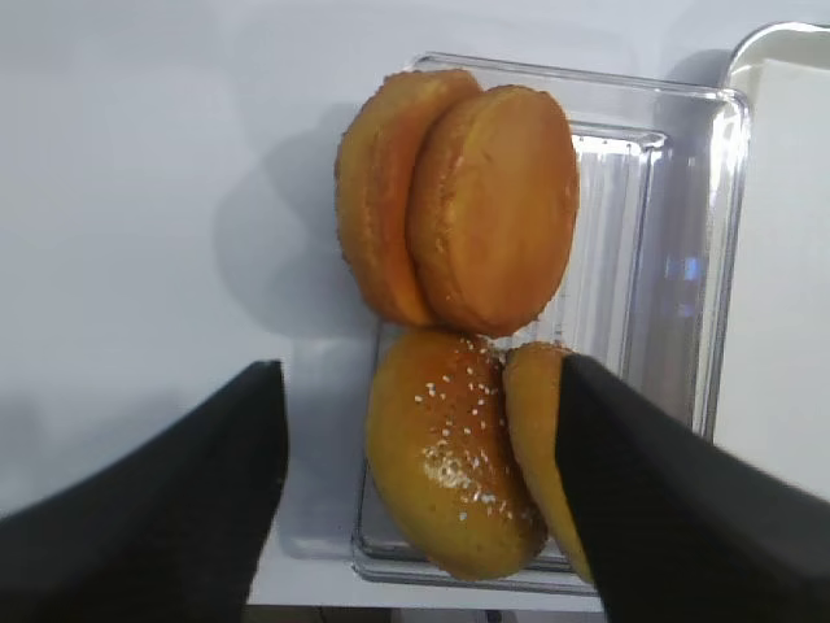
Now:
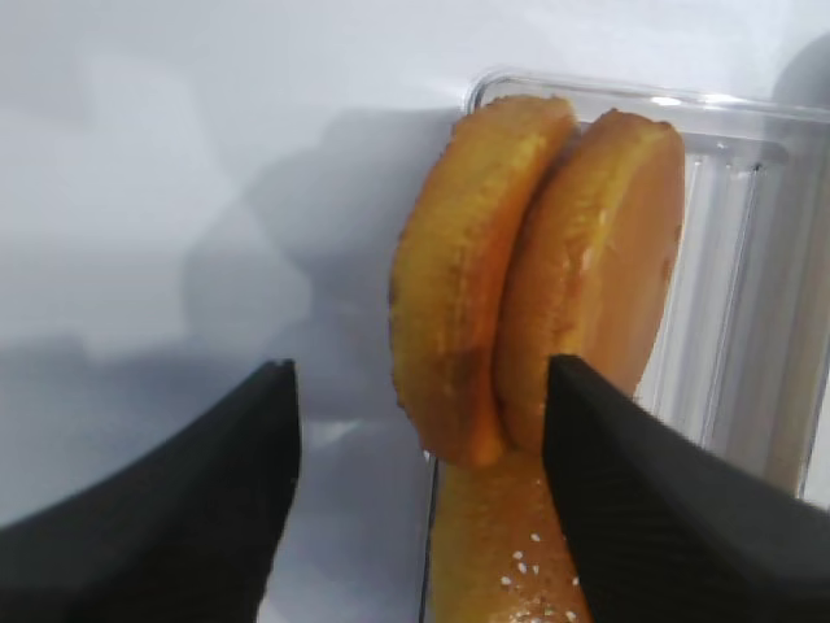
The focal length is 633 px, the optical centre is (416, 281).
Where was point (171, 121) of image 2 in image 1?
[213, 109]
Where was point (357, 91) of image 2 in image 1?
[343, 90]
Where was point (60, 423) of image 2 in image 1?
[117, 326]
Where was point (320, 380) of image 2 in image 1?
[310, 304]
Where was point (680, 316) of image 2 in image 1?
[594, 264]
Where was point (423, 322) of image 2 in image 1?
[353, 185]
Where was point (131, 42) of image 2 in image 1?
[191, 56]
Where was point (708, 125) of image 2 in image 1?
[606, 117]
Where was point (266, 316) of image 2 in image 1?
[271, 251]
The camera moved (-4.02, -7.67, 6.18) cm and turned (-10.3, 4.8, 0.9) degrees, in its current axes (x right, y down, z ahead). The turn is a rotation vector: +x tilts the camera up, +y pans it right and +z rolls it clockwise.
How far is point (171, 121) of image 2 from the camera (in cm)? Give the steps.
Same point in image 1: (213, 109)
Lens distortion: small
Corrected for the turn = (213, 109) rotated by (10.3, -4.8, -0.9) degrees = (132, -25)
Disparity in y = -25 - 121 = -146 px
Pixels from centre = -25 - 281 = -306 px
Depth = (focal length * move down - pixels from centre * move ahead) / disparity = (633 * (-7.67) - (-306) * 6.18) / (-146) = (-4855.11 - (-1891.08)) / (-146) = -2964.03 / (-146) = 20.3 cm
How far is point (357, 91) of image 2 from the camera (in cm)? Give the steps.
Same point in image 1: (343, 90)
Lens distortion: small
Corrected for the turn = (343, 90) rotated by (10.3, -4.8, -0.9) degrees = (277, -45)
Disparity in y = -45 - 91 = -136 px
Pixels from centre = -45 - 281 = -326 px
Depth = (focal length * move down - pixels from centre * move ahead) / disparity = (633 * (-7.67) - (-326) * 6.18) / (-136) = (-4855.11 - (-2014.68)) / (-136) = -2840.43 / (-136) = 20.9 cm
